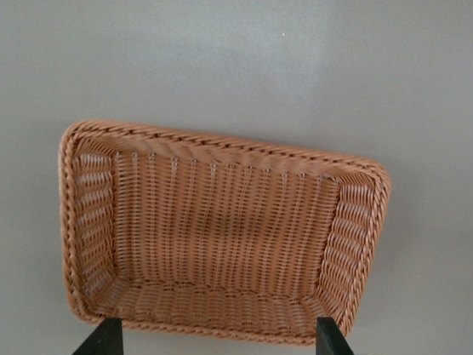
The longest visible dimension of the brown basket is 34.2 cm.
